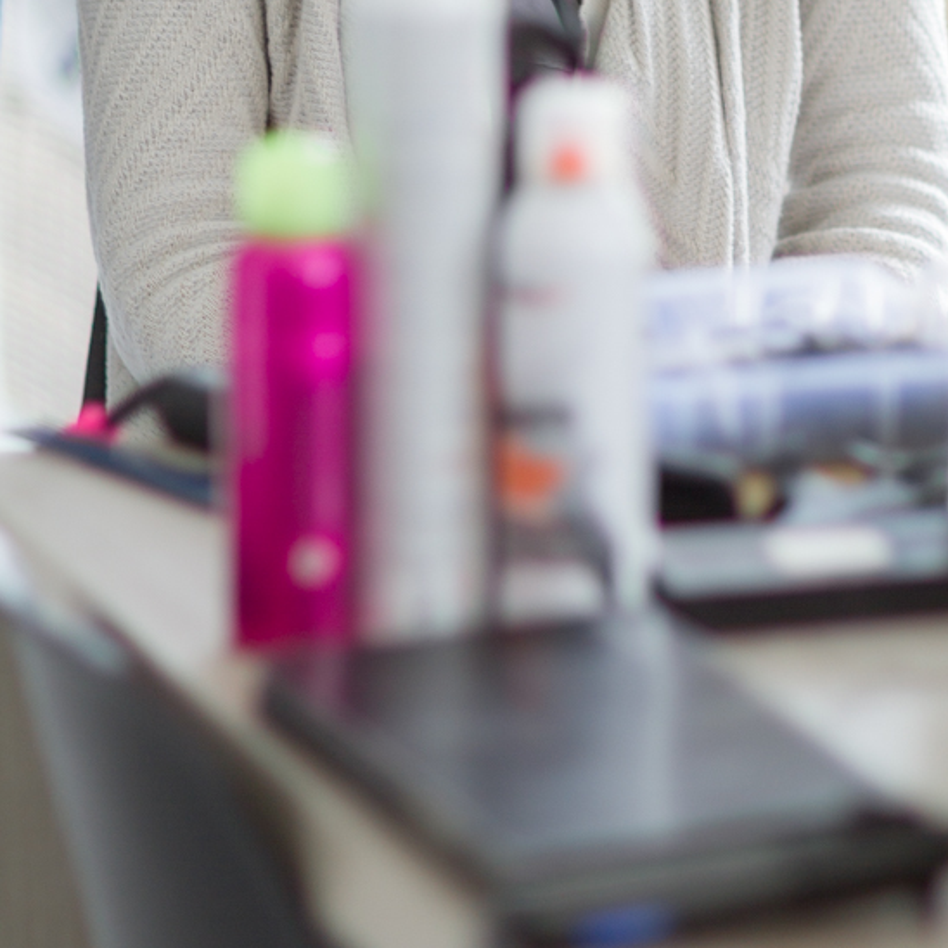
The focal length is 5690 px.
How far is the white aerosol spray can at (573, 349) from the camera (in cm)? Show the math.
Edge pixels: (576, 75), (569, 620)
Real size ~ 17.4 cm
Size in the image = sqrt((576 - 569)**2 + (620 - 75)**2) = 545 px
Distance from the camera = focal length * real size / size in the image = 5690 * 17.4 / 545 = 181.7 cm
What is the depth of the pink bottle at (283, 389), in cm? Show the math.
Edge pixels: (293, 130), (290, 644)
Real size ~ 16.3 cm
Size in the image = sqrt((293 - 290)**2 + (644 - 130)**2) = 514 px
Distance from the camera = focal length * real size / size in the image = 5690 * 16.3 / 514 = 180.4 cm
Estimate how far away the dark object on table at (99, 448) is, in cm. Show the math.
Edge pixels: (19, 432), (215, 503)
Real size ~ 7.4 cm
Size in the image = sqrt((215 - 19)**2 + (503 - 432)**2) = 208 px
Distance from the camera = focal length * real size / size in the image = 5690 * 7.4 / 208 = 202.4 cm
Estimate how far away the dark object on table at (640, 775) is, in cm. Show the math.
Edge pixels: (267, 690), (933, 864)
Real size ~ 20.7 cm
Size in the image = sqrt((933 - 267)**2 + (864 - 690)**2) = 688 px
Distance from the camera = focal length * real size / size in the image = 5690 * 20.7 / 688 = 171.2 cm
